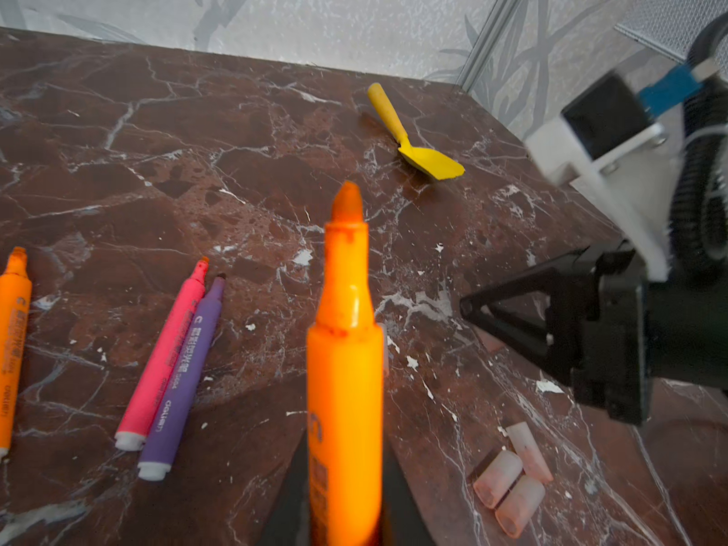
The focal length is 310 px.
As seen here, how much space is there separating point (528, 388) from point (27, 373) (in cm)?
34.6

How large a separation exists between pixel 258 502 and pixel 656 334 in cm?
21.0

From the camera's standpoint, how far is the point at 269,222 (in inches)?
11.08

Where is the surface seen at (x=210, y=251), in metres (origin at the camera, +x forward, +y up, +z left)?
(0.241, 0.017, 0.125)

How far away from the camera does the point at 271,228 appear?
10.95 inches

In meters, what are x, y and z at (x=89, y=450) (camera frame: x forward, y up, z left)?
(0.149, -0.085, 0.141)

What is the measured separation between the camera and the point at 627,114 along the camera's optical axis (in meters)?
0.14

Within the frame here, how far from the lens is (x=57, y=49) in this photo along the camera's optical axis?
0.32 m

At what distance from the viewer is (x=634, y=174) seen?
0.15 m

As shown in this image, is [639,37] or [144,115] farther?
[639,37]

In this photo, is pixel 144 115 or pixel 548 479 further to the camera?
pixel 144 115

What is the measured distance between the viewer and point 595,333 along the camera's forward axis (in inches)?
5.70

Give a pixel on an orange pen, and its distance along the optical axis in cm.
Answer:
[344,360], 5.4 cm

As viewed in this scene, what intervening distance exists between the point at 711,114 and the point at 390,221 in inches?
9.36

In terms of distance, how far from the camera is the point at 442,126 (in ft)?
1.81

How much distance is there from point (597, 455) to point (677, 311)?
17.4 centimetres

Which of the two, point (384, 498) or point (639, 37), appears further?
point (639, 37)

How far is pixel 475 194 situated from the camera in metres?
0.45
